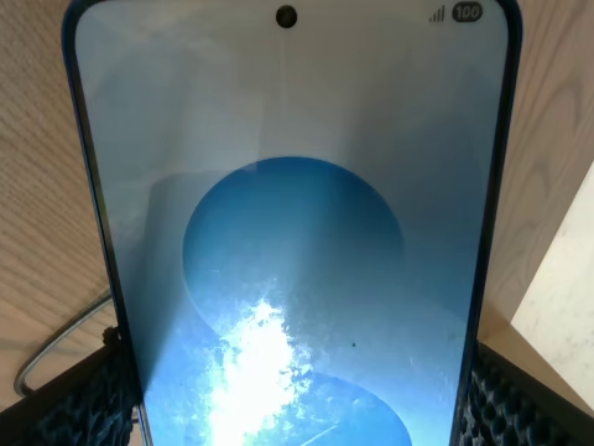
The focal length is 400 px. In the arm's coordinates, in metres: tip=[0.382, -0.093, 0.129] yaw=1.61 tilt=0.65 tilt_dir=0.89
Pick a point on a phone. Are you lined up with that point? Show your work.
Phone: at (293, 123)
Spot straight below the gripper: (297, 366)
Error right in the image: about 0.010 m
Error up in the image: about 0.053 m
Image right, in the arm's axes = (cos(yaw), sin(yaw)) = (cos(1.61), sin(1.61)) = (-0.039, 0.999)
Image up, in the arm's axes = (-sin(yaw), cos(yaw)) = (-0.999, -0.039)
Move = error right * image right + error up * image up = 0.010 * (-0.039, 0.999) + 0.053 * (-0.999, -0.039) = (-0.053, 0.008) m
New position = tip + move = (0.382, -0.093) + (-0.053, 0.008) = (0.329, -0.085) m
Length of the move = sqrt((-0.053)^2 + 0.008^2) = 0.054 m
Lined up (within 0.02 m)? 0.054 >= 0.02, so no
